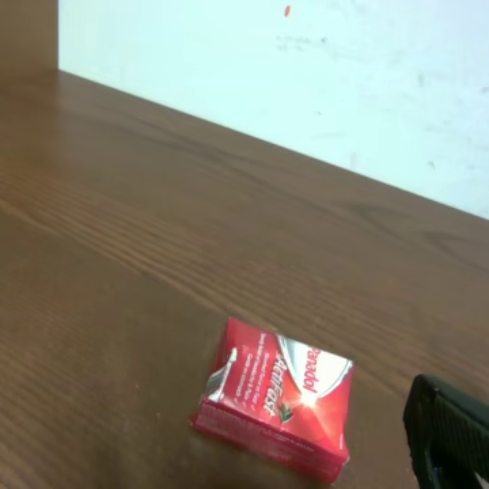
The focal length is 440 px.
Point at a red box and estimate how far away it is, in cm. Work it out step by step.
Location: (275, 400)
Edges: (213, 373), (344, 423)
Size in pixels = √((344 − 213)² + (423 − 373)²) = 140 px
True size ≈ 7.8 cm
Depth = focal length × true size ÷ size in pixels = 440 × 7.8 ÷ 140 = 24.5 cm
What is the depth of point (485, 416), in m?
0.07
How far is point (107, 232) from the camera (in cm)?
40.1
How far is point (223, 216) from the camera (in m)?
0.45
